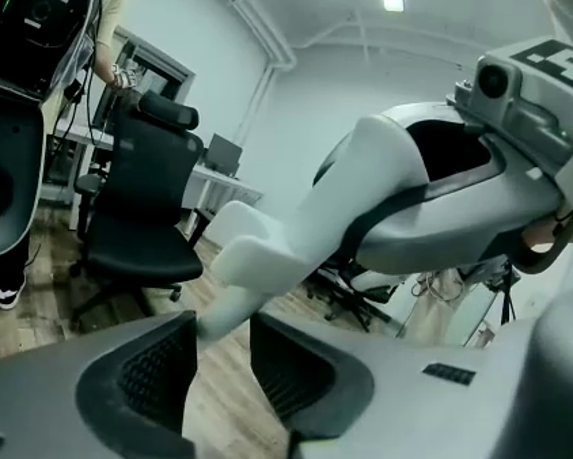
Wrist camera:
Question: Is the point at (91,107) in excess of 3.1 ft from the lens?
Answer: Yes

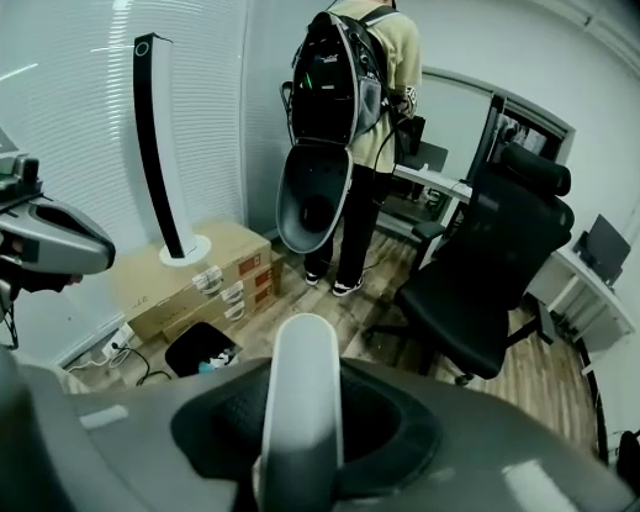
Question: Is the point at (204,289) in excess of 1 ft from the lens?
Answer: Yes

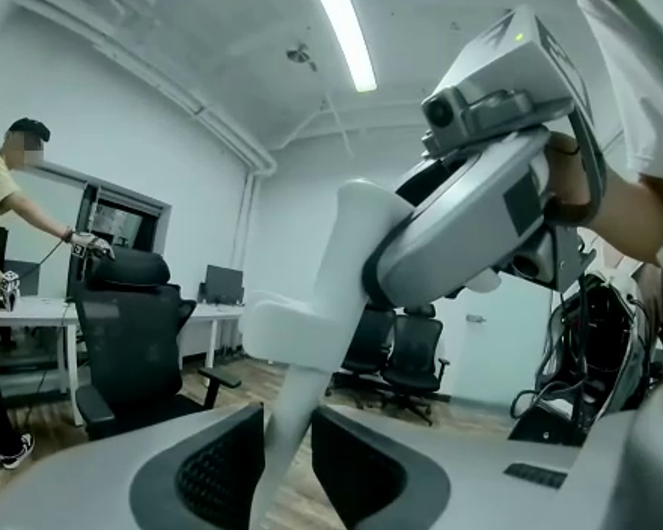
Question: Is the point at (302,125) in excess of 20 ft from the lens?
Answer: No

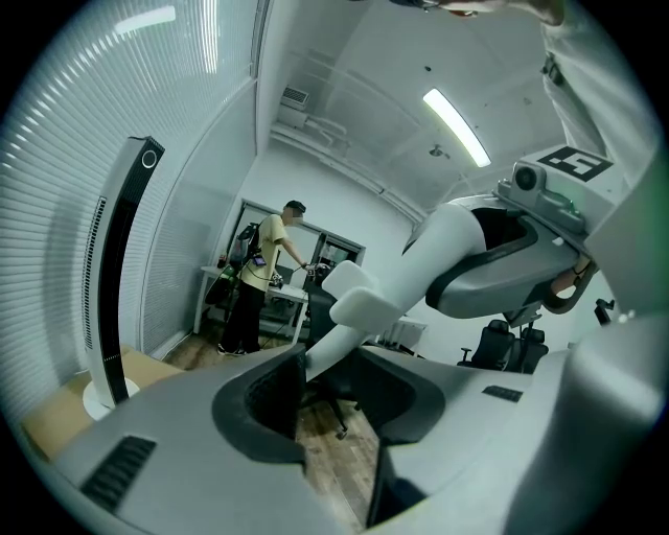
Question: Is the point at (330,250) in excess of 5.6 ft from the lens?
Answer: Yes

